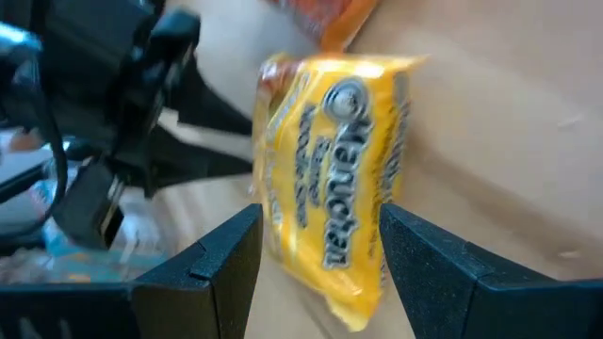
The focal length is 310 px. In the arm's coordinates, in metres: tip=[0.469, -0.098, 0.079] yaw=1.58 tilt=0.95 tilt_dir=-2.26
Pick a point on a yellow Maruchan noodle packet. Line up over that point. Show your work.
Yellow Maruchan noodle packet: at (331, 179)
Where the gripper would land: (423, 223)
Gap right in the image: about -0.021 m
Gap up in the image: about 0.020 m
Image right, in the arm's axes = (cos(yaw), sin(yaw)) = (cos(1.58), sin(1.58)) = (-0.009, 1.000)
Image up, in the arm's axes = (-sin(yaw), cos(yaw)) = (-1.000, -0.009)
Move = gap right * image right + gap up * image up = -0.021 * (-0.009, 1.000) + 0.020 * (-1.000, -0.009) = (-0.020, -0.021) m
New position = tip + move = (0.469, -0.098) + (-0.020, -0.021) = (0.449, -0.119) m
Length of the move = sqrt((-0.020)^2 + (-0.021)^2) = 0.029 m
Lined up before moving (within 0.02 m)? 0.029 >= 0.02, so no
